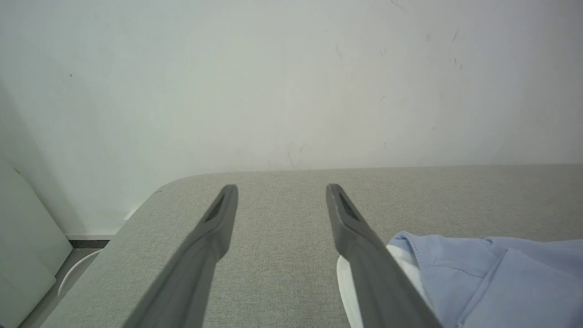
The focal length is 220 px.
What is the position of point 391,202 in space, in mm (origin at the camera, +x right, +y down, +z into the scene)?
(156, 69, 344)

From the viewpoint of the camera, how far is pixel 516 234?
26.4 centimetres

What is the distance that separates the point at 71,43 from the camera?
1.631 ft

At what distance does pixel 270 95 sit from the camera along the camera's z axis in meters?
0.57

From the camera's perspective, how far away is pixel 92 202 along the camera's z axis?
2.346 ft

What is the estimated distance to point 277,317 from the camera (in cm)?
20.4

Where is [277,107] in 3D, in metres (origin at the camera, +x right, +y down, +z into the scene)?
(-0.033, -0.131, 0.585)

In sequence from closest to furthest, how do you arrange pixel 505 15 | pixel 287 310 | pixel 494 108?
pixel 287 310 → pixel 505 15 → pixel 494 108

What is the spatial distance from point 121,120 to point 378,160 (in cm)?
72.3

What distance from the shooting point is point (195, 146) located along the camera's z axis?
63.4 cm

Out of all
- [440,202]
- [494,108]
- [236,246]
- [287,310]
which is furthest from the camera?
[494,108]

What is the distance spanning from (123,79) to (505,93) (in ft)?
3.22

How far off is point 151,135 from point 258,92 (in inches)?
12.84

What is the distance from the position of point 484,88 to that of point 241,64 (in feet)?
2.05

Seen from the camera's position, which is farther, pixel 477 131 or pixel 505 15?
pixel 477 131

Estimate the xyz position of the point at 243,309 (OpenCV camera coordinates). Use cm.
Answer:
(-4.5, 14.5, 21.0)

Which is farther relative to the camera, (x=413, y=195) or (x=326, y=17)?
(x=326, y=17)

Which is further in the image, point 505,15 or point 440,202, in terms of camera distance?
point 505,15

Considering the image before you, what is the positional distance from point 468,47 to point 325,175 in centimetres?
47.4

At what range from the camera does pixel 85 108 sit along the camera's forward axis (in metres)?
0.57

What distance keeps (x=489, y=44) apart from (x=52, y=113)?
1138 millimetres

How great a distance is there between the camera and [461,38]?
19.93 inches

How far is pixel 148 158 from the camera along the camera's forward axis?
0.65m
